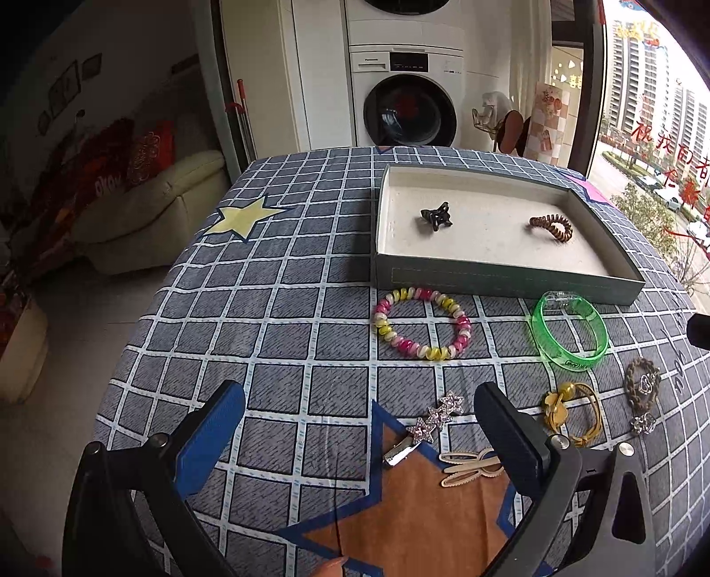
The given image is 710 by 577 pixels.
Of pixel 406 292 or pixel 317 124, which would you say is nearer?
pixel 406 292

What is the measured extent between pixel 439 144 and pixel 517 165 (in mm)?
858

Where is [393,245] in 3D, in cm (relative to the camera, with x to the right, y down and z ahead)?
(3.5, -5.7, 26.3)

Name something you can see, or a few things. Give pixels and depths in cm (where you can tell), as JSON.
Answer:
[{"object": "yellow hair tie", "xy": [573, 411]}, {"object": "sofa", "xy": [147, 222], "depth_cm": 85.3}, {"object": "green bangle", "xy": [570, 331]}, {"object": "star hair clip", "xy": [428, 426], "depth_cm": 14.4}, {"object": "beige clip", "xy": [471, 466], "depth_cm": 12.6}, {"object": "washing machine", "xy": [411, 102], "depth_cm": 105.6}]

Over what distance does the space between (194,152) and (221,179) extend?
28.9 cm

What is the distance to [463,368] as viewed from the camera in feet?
0.557

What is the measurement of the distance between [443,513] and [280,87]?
131.7 cm

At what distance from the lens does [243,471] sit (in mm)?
133

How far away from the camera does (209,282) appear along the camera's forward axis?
0.252 metres

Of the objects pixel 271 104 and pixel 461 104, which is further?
pixel 461 104

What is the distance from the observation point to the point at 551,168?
44.5cm

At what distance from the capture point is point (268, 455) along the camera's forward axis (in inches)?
5.53

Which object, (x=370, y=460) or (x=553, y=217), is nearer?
(x=370, y=460)

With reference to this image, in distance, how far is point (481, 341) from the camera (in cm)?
18.4

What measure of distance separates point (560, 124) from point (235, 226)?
1.260 m

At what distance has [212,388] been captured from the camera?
0.172 m

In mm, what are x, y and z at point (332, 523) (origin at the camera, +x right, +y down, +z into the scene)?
(-14, 119, 112)

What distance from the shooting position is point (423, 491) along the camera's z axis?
0.122 metres
